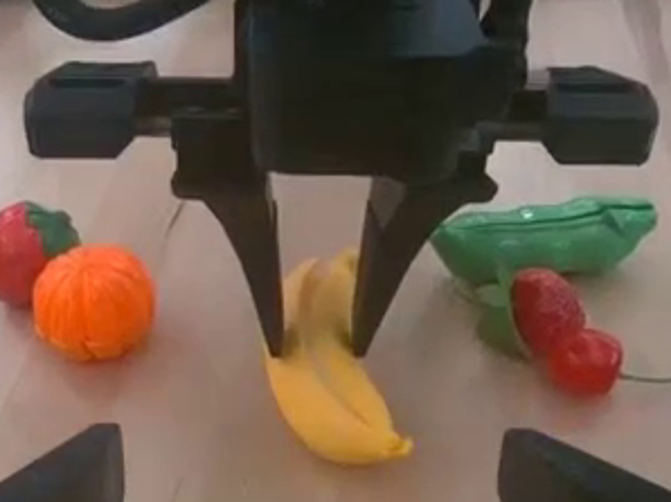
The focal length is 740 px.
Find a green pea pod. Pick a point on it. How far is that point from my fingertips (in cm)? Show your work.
Where the fingertips would meet: at (311, 482), depth ~ 10.9 cm
Green pea pod: at (573, 237), depth ~ 30.0 cm
Ahead = object depth - fingertip depth = 30.0 - 10.9 = 19.1 cm
Right of the fingertips ~ 12.6 cm
Down from the fingertips ~ -6.8 cm
Straight-line distance = sqrt(ahead**2 + right**2 + down**2) = sqrt(19.1**2 + 12.6**2 + (-6.8)**2) = 23.9 cm
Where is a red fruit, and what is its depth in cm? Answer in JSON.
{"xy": [28, 235], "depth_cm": 32.6}
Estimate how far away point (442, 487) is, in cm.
26.0
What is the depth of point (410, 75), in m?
0.17
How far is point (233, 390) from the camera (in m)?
0.30
